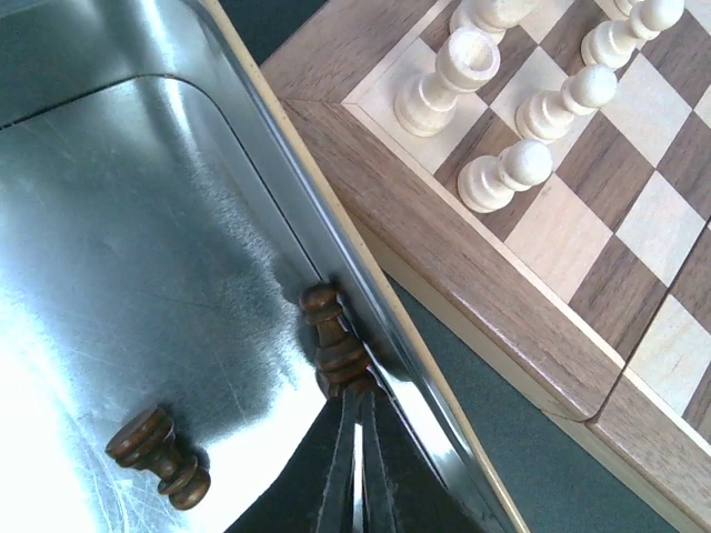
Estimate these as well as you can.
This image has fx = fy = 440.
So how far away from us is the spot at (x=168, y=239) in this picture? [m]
0.125 m, roughly.

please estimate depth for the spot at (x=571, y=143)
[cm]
The spot at (x=571, y=143) sits about 14.2 cm away.

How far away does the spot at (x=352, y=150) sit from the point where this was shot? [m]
I'd estimate 0.121 m.

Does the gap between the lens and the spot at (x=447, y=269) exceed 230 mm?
No.

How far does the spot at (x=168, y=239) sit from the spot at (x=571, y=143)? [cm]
Just about 12.9 cm.

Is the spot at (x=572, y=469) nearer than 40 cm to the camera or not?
Yes.

